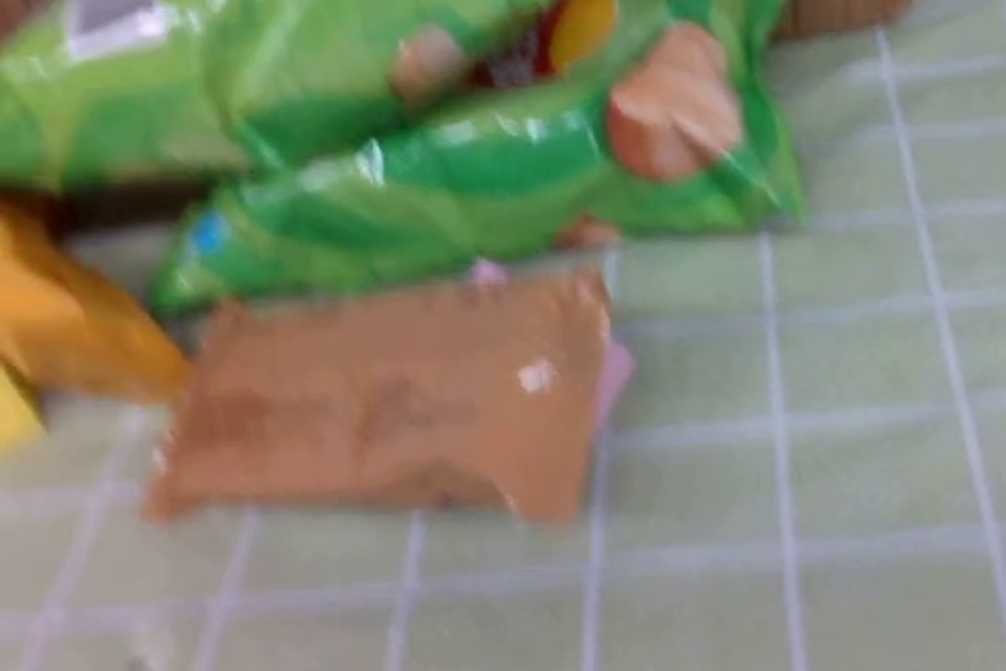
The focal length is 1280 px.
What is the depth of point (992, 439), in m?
0.327
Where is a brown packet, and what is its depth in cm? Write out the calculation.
Pixel: (384, 399)
Edges: (377, 503), (378, 296)
Span in the image = sqrt((378 - 377)^2 + (503 - 296)^2) = 207 px
Real span ≈ 5.4 cm
Depth = focal length * real span / span in the image = 1280 * 5.4 / 207 = 33.4 cm
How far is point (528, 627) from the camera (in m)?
0.307
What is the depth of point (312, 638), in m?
0.316
